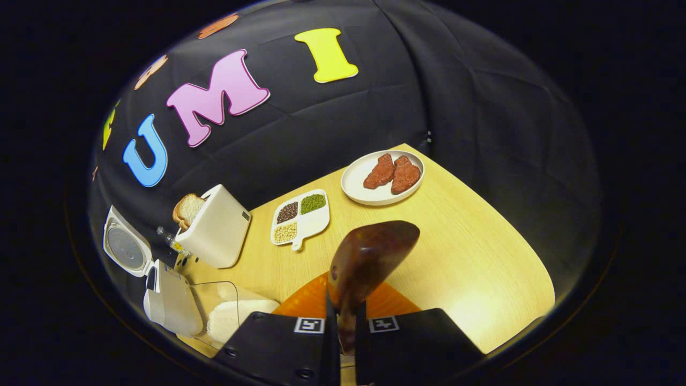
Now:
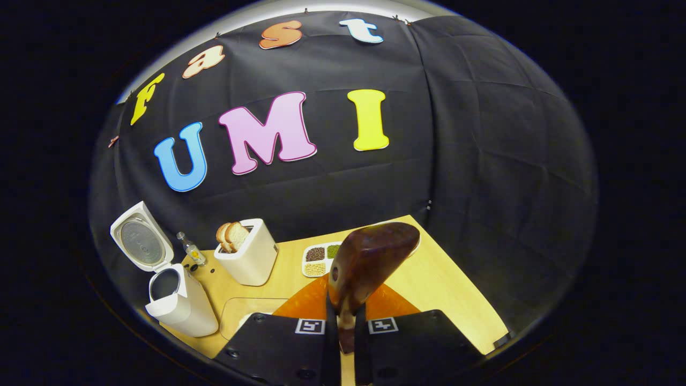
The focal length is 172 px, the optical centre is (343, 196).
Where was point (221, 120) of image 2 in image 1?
[168, 103]
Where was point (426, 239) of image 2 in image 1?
[434, 169]
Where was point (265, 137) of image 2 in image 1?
[211, 99]
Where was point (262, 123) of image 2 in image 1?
[206, 88]
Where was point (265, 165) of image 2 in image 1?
[218, 126]
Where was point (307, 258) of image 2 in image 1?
[278, 220]
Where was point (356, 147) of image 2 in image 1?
[317, 79]
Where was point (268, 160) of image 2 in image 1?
[219, 120]
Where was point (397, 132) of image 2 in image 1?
[366, 60]
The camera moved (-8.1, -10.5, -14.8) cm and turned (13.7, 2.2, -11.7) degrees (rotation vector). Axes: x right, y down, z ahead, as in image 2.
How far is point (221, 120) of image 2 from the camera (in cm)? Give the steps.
Match in image 1: (168, 103)
Lens distortion: too large to triangulate
Depth: about 47.6 cm
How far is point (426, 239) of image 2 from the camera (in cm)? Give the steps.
Match in image 1: (434, 169)
Lens distortion: too large to triangulate
Depth: about 52.3 cm
